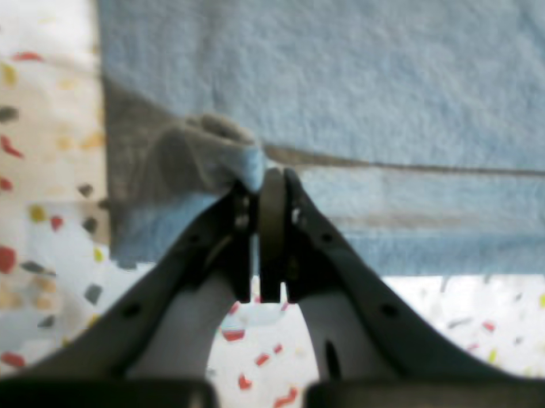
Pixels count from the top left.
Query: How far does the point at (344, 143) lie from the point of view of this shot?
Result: ~183 millimeters
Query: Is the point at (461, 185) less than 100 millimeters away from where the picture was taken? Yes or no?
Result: no
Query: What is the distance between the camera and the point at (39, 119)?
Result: ~150 millimeters
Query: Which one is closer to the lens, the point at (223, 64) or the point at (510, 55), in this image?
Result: the point at (223, 64)
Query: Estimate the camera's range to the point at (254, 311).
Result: ~194 millimeters
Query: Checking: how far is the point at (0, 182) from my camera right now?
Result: ~152 millimeters
